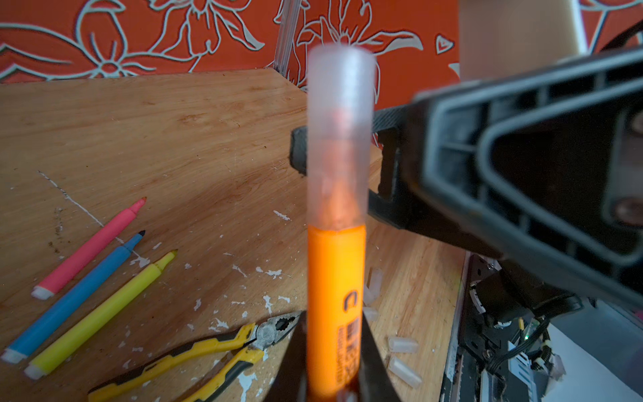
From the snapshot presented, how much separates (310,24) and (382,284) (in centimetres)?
70.4

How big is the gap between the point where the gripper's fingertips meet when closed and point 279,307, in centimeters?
19.7

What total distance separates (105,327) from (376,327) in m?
0.284

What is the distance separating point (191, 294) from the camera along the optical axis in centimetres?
24.5

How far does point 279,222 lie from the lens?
1.135 feet

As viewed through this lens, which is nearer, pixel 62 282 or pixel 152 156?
pixel 62 282

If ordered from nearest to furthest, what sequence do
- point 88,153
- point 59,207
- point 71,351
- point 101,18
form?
1. point 71,351
2. point 59,207
3. point 88,153
4. point 101,18

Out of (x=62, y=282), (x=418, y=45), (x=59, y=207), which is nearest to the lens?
(x=62, y=282)

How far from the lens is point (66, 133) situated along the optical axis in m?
0.316

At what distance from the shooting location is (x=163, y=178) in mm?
324

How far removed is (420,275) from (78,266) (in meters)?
0.434

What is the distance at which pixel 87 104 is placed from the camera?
363 millimetres

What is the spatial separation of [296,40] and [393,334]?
2.585 ft

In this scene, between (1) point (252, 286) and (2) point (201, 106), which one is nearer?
(1) point (252, 286)

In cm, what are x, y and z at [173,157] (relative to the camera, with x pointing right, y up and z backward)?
(-24.2, 5.2, -35.5)

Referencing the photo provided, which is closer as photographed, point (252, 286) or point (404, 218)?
point (404, 218)

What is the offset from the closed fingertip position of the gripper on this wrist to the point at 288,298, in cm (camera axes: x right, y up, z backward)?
(-4.6, -7.0, -18.4)

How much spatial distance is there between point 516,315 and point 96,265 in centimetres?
53.6

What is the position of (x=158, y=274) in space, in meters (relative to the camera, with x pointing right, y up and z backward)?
(-0.179, -0.081, -0.239)

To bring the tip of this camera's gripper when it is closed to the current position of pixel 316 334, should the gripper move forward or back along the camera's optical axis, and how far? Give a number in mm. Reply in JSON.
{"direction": "back", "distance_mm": 37}

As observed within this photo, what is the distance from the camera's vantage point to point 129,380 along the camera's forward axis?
0.179m

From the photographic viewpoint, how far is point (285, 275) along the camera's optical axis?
11.61 inches

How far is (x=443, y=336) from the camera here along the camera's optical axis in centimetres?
31.9

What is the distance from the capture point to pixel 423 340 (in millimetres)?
304

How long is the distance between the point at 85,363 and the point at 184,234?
130 millimetres

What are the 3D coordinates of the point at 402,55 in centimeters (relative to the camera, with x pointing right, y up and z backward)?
(19.3, 33.1, -58.0)

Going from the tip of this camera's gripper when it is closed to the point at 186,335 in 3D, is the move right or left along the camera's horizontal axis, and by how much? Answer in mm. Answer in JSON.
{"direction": "left", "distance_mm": 137}
